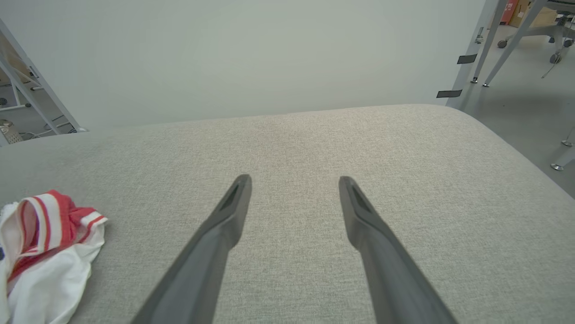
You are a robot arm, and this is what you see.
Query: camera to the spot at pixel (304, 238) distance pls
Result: 21.9cm
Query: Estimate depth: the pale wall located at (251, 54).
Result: 55.9cm
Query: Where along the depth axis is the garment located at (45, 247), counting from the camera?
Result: 18.2cm
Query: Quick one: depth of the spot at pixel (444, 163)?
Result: 29.0cm
